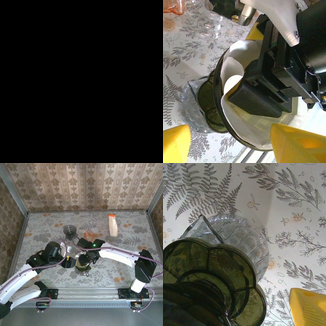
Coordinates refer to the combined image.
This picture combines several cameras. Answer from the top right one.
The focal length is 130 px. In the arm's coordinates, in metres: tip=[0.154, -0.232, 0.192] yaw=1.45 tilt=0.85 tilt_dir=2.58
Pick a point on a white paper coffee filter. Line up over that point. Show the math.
White paper coffee filter: pixel (235, 65)
Where the gripper would land: (188, 125)
Offset right in the picture ~ 0.005 m
Offset up in the picture ~ 0.050 m
Picture right, in the arm's axes = (cos(yaw), sin(yaw)) = (cos(1.45), sin(1.45)) = (0.121, 0.993)
Picture up, in the arm's axes = (-sin(yaw), cos(yaw)) = (-0.993, 0.121)
Move = offset right * picture right + offset up * picture up = 0.005 * (0.121, 0.993) + 0.050 * (-0.993, 0.121) = (-0.049, 0.011) m
New position = tip + move = (0.154, -0.232) + (-0.049, 0.011) = (0.105, -0.221) m
Length of the move = sqrt((-0.049)**2 + 0.011**2) = 0.050 m
Already lined up (within 0.02 m)? 0.050 >= 0.02, so no
